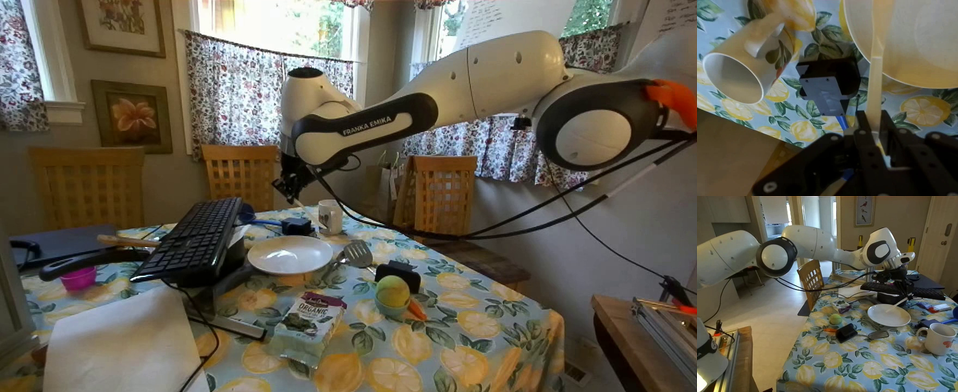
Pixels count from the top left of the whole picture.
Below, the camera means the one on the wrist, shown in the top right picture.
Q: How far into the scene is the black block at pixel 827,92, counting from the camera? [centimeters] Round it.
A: About 30 cm
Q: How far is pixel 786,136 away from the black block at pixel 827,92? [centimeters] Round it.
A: About 27 cm
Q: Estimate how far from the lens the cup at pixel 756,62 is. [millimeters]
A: About 252 mm
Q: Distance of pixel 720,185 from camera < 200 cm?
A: Yes
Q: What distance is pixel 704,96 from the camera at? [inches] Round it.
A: About 20 in
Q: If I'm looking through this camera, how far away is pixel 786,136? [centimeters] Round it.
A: About 52 cm
